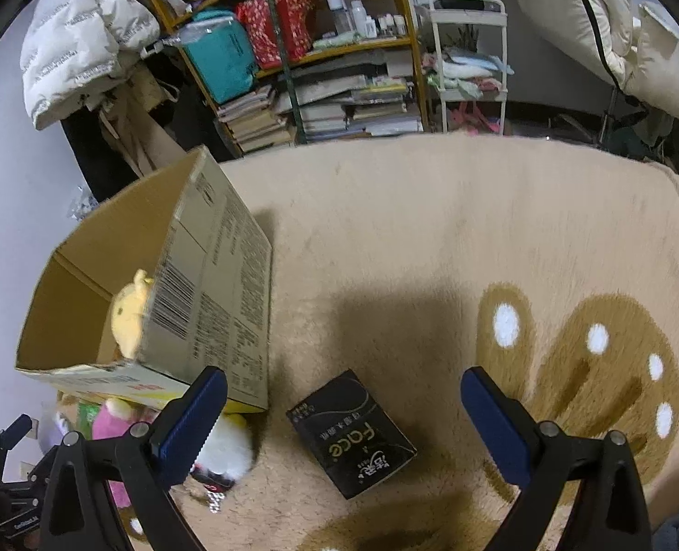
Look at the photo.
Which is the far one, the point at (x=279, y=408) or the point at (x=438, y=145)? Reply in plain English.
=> The point at (x=438, y=145), it's more distant.
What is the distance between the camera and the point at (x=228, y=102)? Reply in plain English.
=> The point at (x=228, y=102) sits about 749 millimetres away.
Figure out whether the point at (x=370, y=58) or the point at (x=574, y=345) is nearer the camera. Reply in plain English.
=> The point at (x=574, y=345), it seems.
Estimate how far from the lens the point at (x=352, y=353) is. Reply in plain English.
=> The camera is 177 millimetres from the point at (x=352, y=353).
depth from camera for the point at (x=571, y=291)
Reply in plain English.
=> Looks like 153 millimetres.
